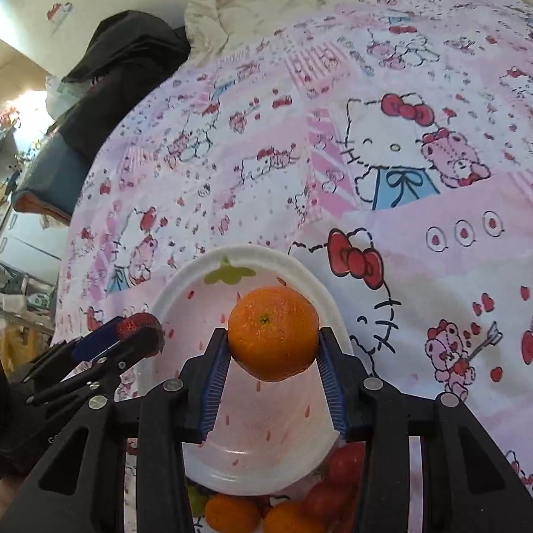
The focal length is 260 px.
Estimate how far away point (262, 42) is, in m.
0.45
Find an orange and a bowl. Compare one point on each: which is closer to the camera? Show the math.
Orange: pixel (273, 336), depth ≈ 10.3 cm
Bowl: pixel (273, 432), depth ≈ 16.8 cm
Depths: 10.3 < 16.8
Answer: orange
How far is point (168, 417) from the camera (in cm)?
6.2
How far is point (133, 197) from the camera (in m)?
0.35
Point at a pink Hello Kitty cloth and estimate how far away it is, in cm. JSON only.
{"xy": [431, 151], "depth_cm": 16.1}
